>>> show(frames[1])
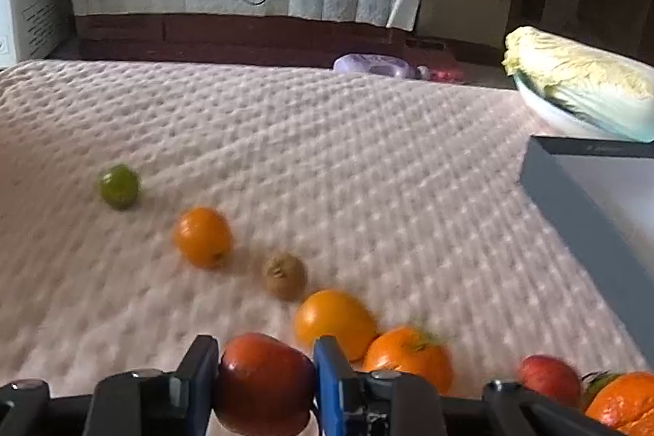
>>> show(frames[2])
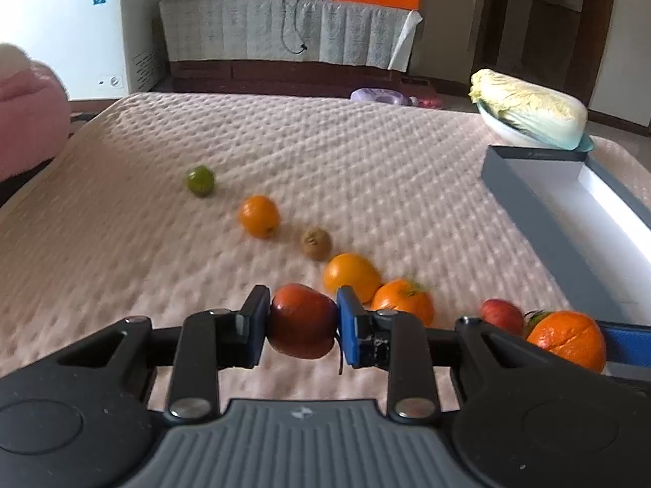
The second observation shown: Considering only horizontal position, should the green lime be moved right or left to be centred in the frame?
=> right
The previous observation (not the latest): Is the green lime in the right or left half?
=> left
